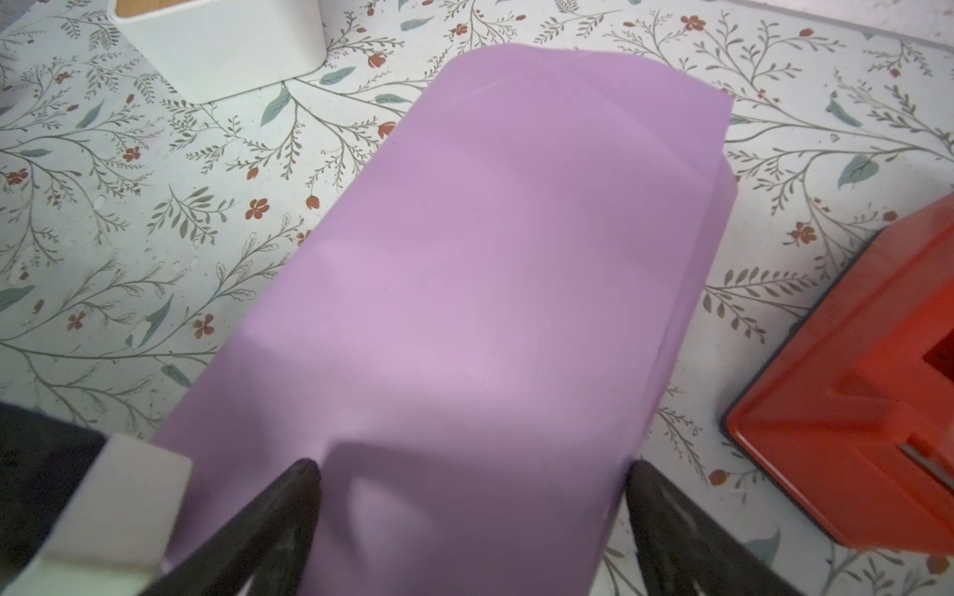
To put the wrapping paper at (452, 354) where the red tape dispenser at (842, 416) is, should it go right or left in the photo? right
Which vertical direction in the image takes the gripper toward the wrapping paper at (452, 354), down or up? up
